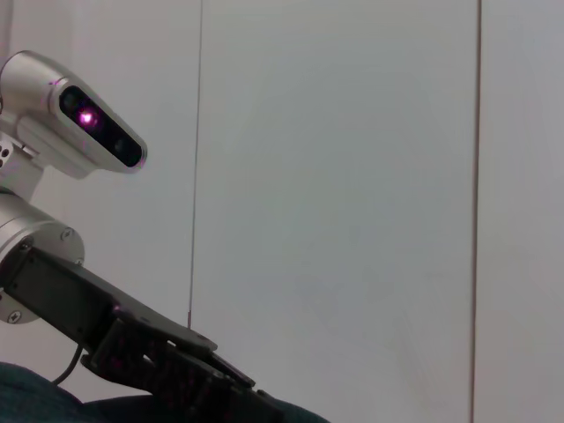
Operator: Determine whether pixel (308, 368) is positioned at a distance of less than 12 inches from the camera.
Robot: nope
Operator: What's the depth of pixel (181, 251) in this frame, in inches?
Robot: 25.3 inches
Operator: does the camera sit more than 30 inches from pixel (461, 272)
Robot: nope
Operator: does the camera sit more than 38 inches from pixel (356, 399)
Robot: nope
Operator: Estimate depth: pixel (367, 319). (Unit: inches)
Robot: 18.6 inches
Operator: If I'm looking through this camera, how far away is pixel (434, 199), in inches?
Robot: 17.1 inches
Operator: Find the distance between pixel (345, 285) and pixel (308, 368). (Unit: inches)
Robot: 3.6 inches
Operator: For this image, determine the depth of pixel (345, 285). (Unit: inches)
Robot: 19.2 inches
